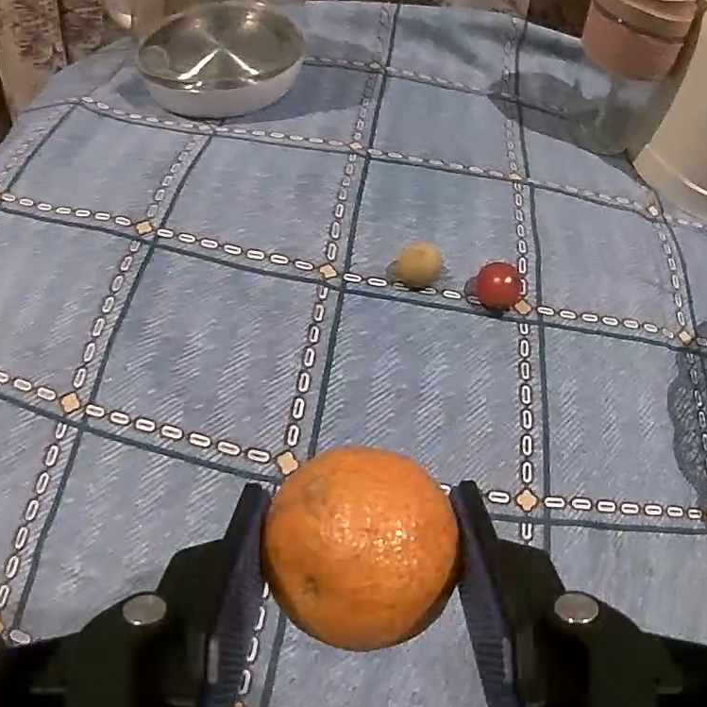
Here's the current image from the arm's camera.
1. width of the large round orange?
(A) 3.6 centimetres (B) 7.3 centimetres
A
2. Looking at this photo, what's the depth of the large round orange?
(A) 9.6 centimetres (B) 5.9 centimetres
A
